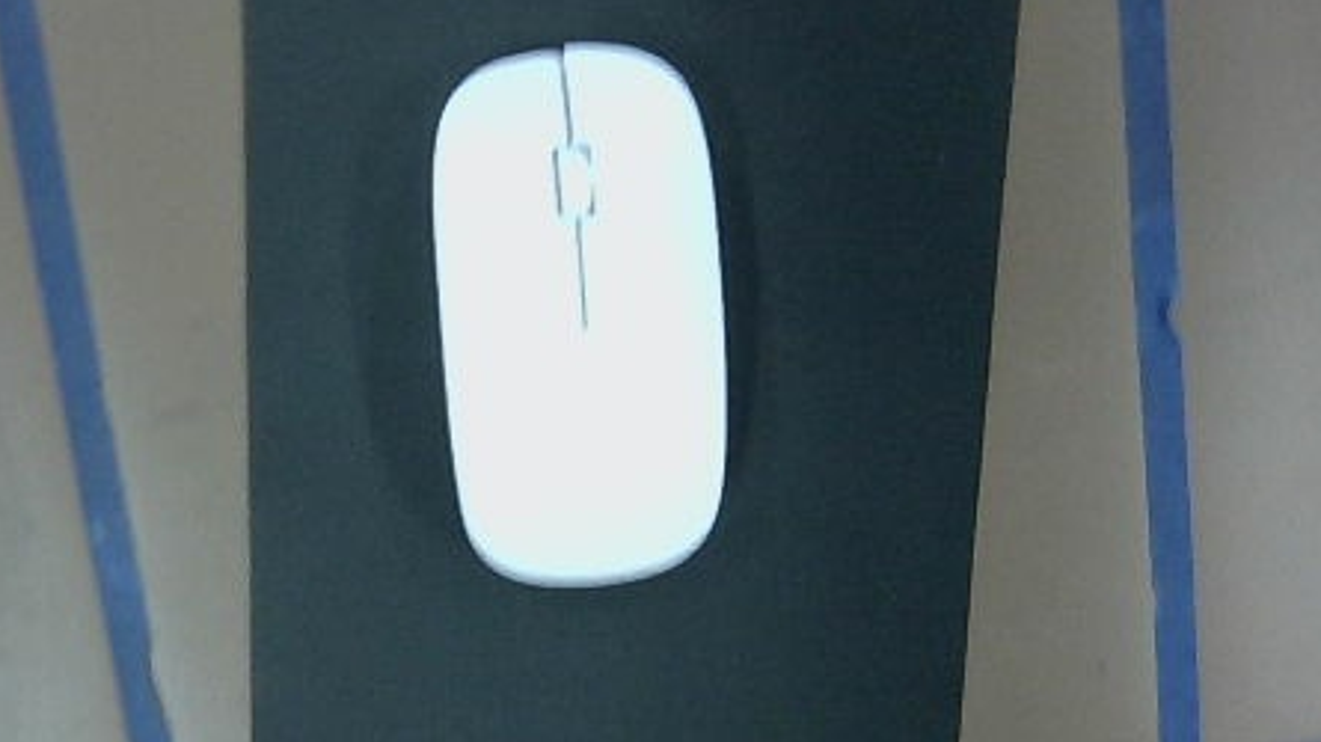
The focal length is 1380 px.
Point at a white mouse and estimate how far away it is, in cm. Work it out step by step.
Position in the image: (574, 197)
Edges: (563, 50), (599, 583)
Span in pixels = √((599 - 563)² + (583 - 50)²) = 534 px
Actual span ≈ 11.7 cm
Depth = focal length · actual span / span in pixels = 1380 · 11.7 / 534 = 30.2 cm
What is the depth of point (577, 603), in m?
0.334
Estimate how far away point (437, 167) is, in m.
0.295
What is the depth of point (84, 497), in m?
0.326
